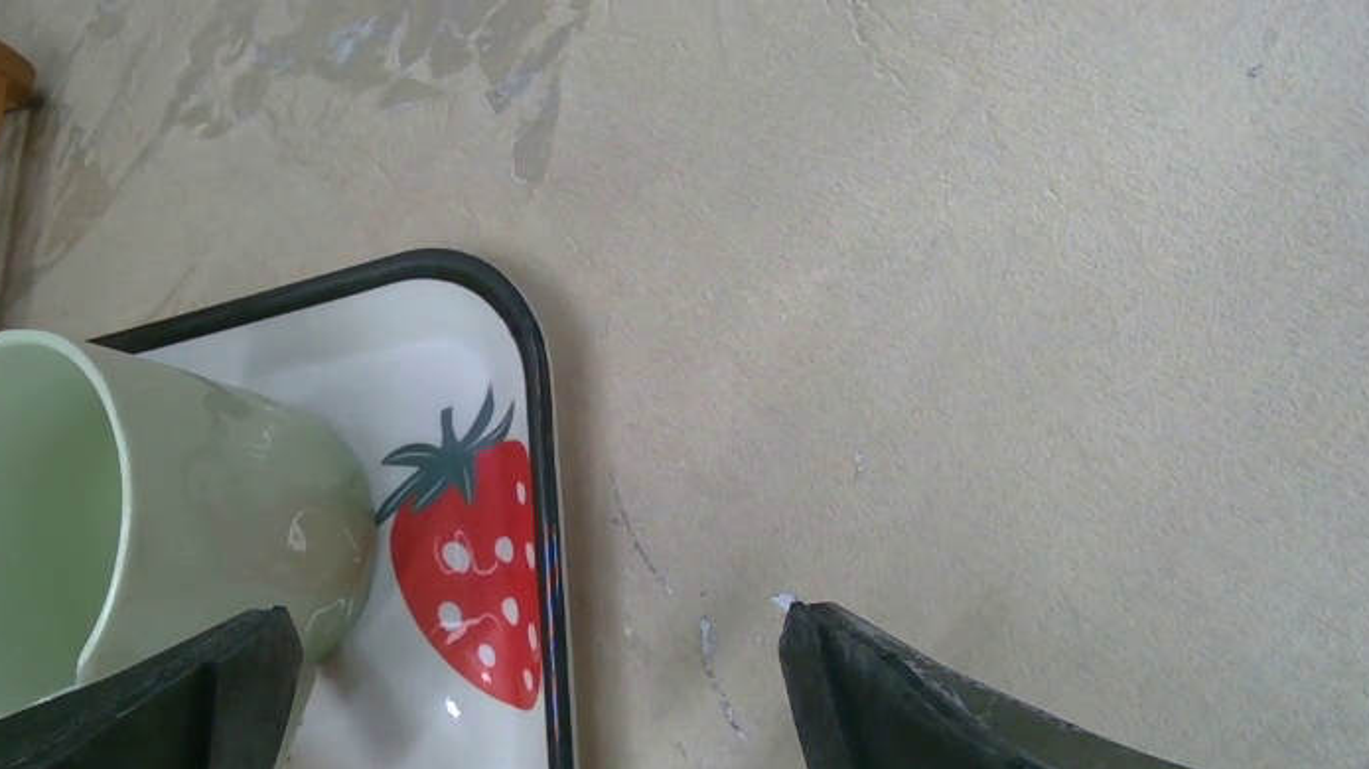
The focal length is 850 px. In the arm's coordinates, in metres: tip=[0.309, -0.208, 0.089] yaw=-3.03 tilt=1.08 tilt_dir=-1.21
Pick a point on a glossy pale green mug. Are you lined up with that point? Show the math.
Glossy pale green mug: at (72, 576)
Spot straight below the gripper: (675, 632)
Offset right in the picture ≈ -0.154 m
Offset up in the picture ≈ 0.014 m
Picture right, in the arm's axes = (cos(yaw), sin(yaw)) = (cos(-3.03), sin(-3.03)) = (-0.994, -0.111)
Picture up, in the arm's axes = (-sin(yaw), cos(yaw)) = (0.111, -0.994)
Move = offset right × picture right + offset up × picture up = -0.154 × (-0.994, -0.111) + 0.014 × (0.111, -0.994) = (0.155, 0.003) m
New position = tip + move = (0.309, -0.208) + (0.155, 0.003) = (0.464, -0.205) m
Distance to move = √(0.155² + 0.003²) = 0.155 m
Lined up (within 0.02 m)? 0.155 ≥ 0.02, so no
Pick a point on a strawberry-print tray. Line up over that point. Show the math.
Strawberry-print tray: at (397, 344)
Spot straight below the gripper: (675, 632)
Offset right in the picture ≈ -0.080 m
Offset up in the picture ≈ 0.083 m
Picture right, in the arm's axes = (cos(yaw), sin(yaw)) = (cos(-3.03), sin(-3.03)) = (-0.994, -0.111)
Picture up, in the arm's axes = (-sin(yaw), cos(yaw)) = (0.111, -0.994)
Move = offset right × picture right + offset up × picture up = -0.080 × (-0.994, -0.111) + 0.083 × (0.111, -0.994) = (0.089, -0.074) m
New position = tip + move = (0.309, -0.208) + (0.089, -0.074) = (0.398, -0.282) m
Distance to move = √(0.089² + (-0.074)²) = 0.116 m
Lined up already (within 0.02 m)? 0.116 ≥ 0.02, so no
